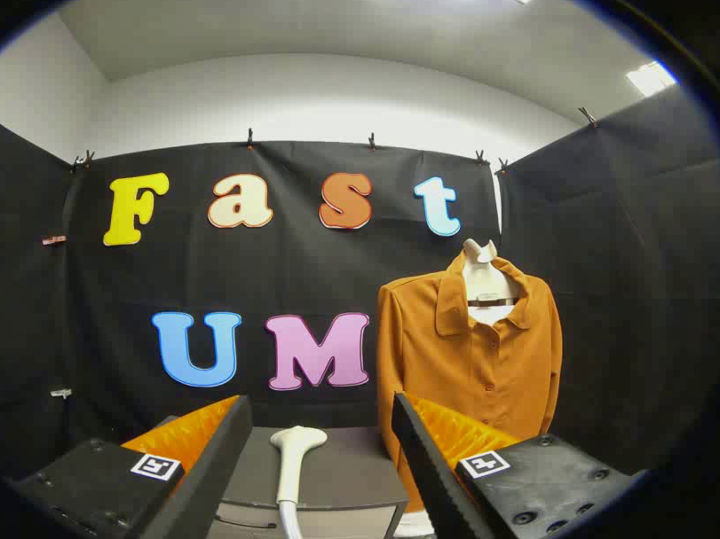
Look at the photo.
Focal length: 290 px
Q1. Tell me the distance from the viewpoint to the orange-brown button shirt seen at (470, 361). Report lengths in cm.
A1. 47.5 centimetres

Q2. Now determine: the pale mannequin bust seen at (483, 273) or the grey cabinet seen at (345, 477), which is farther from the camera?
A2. The pale mannequin bust

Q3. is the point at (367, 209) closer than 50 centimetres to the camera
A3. No

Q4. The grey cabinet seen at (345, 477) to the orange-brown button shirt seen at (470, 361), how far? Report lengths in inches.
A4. 13.1 inches

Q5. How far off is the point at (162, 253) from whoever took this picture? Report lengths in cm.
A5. 84.5 centimetres

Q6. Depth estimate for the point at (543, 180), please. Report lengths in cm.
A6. 101.9 centimetres

